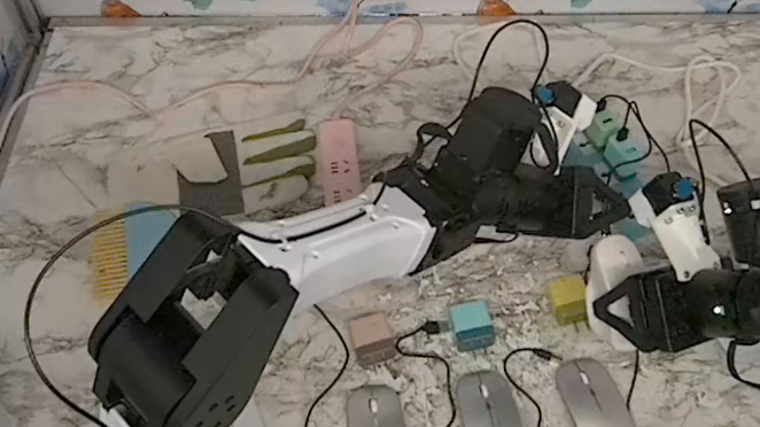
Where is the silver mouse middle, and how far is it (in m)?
(488, 412), 0.858 m
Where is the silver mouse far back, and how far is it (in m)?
(602, 422), 0.861 m
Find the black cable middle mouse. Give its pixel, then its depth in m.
(551, 354), 0.918 m
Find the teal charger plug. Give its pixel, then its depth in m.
(473, 325), 0.918 m
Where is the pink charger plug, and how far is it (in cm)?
(372, 333), 92.2 cm
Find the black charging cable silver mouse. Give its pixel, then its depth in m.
(432, 326), 0.942 m
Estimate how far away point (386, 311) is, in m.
0.954
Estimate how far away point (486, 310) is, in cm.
93.2
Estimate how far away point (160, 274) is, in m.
0.543
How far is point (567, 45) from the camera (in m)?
1.216
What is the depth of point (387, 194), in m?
0.681
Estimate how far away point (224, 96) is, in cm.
115.1
